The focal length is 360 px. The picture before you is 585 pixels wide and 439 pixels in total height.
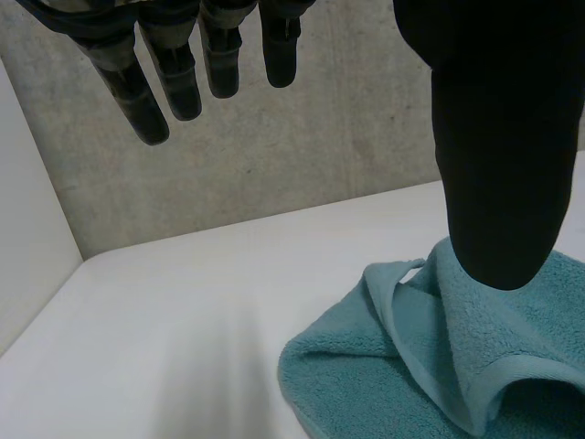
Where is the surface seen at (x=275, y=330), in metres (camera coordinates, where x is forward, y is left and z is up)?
(0.400, 0.020, -0.121)

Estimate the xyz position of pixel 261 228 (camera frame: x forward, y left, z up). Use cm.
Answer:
(70.0, 6.1, -1.1)

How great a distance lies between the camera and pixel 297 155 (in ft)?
2.386

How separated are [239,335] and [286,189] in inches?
15.69

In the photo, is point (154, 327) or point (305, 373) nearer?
point (305, 373)

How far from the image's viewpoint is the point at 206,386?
1.105 ft

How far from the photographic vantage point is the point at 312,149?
0.728 meters

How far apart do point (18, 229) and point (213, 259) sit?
28.9cm

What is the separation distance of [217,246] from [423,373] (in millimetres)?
444

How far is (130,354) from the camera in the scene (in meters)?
0.400

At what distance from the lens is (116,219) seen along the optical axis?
2.313 ft

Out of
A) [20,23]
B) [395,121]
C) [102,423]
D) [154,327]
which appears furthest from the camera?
[395,121]

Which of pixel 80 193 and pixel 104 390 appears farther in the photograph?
pixel 80 193

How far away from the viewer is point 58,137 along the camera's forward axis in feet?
2.097

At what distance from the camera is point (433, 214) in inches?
25.04

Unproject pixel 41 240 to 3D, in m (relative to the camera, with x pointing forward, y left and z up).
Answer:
(0.579, 0.410, -0.029)

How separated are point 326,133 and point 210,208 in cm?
28.1

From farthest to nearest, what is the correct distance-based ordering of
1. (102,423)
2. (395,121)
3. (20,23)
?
1. (395,121)
2. (20,23)
3. (102,423)

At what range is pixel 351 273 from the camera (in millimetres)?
494

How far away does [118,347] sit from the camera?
0.414 metres

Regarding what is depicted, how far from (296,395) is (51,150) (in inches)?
24.50

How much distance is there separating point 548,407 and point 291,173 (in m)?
0.567

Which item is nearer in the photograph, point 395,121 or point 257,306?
point 257,306
